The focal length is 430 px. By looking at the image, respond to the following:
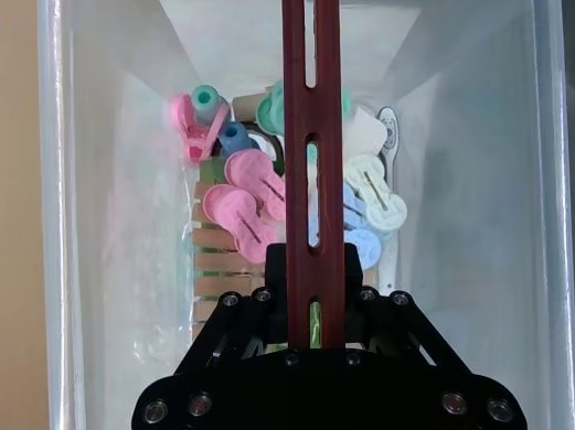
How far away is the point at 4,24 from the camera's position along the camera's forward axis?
1.418ft

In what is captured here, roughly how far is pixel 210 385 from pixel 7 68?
0.465m

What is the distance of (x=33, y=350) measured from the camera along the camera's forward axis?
0.479m

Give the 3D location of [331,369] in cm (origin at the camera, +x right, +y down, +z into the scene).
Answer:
(1.2, 4.3, 11.9)

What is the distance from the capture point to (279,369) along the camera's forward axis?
119 millimetres

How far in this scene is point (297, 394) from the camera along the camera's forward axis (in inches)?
4.42

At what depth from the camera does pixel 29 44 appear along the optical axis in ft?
1.430

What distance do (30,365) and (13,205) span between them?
0.182 metres

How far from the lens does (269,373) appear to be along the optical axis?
119 mm

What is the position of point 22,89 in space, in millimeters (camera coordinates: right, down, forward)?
(-276, -130, 442)

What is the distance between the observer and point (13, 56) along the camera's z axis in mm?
437

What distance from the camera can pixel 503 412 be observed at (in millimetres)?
108

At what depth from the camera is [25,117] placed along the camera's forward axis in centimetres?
44.6

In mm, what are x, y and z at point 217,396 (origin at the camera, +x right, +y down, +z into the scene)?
(-18, 47, 111)
